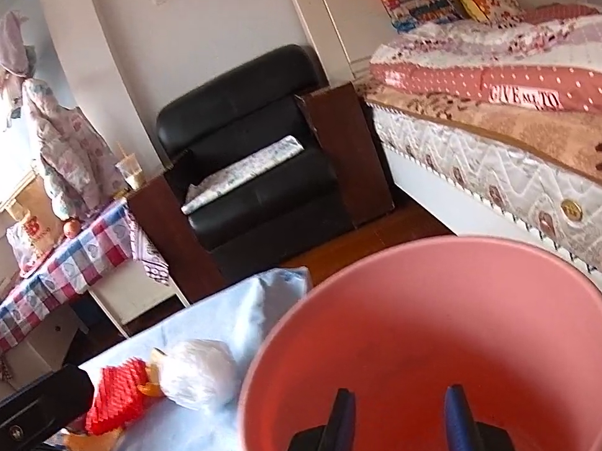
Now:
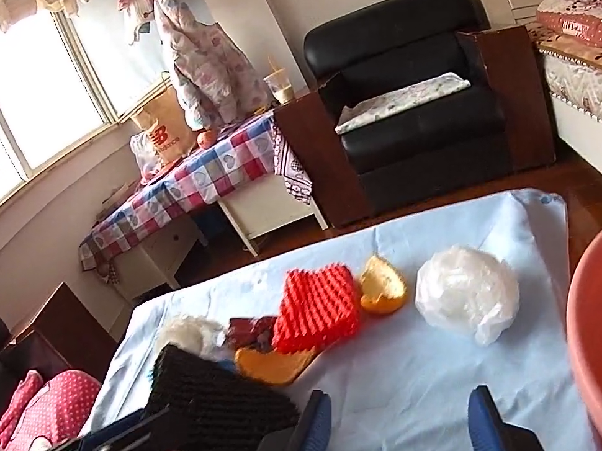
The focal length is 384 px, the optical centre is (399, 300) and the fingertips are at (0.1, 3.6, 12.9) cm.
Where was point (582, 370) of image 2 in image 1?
[243, 444]
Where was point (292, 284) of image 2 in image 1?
[102, 378]
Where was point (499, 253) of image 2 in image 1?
[235, 337]
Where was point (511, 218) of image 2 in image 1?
[251, 302]
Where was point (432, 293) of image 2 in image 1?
[169, 382]
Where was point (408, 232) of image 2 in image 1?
[185, 323]
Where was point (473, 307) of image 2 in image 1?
[196, 390]
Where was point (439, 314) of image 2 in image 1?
[180, 397]
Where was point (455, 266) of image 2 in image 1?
[177, 359]
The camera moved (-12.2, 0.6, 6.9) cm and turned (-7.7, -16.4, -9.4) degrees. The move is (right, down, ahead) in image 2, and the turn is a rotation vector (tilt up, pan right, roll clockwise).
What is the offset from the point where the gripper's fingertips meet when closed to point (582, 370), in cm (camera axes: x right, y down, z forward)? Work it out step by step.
Same point in image 1: (243, 444)
Lens distortion: too large to triangulate
Depth ≈ 15.7 cm
Right of the camera ≈ 8.3 cm
Down from the camera ≈ 3.2 cm
From the fingertips = (right, down, depth) − fingertips = (8.3, 3.2, 15.7) − (0.1, 3.6, 12.9) = (8.2, -0.4, 2.8) cm
Is that point where the fingertips would close? no
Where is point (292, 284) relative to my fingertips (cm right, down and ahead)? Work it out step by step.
Same point in image 1: (102, 378)
Lens distortion: too large to triangulate
Depth ≈ 30.7 cm
Right of the camera ≈ -8.8 cm
Down from the camera ≈ -1.3 cm
From the fingertips = (right, down, depth) − fingertips = (-8.8, -1.3, 30.7) − (0.1, 3.6, 12.9) = (-8.9, -4.9, 17.8) cm
Is that point where the fingertips would close? no
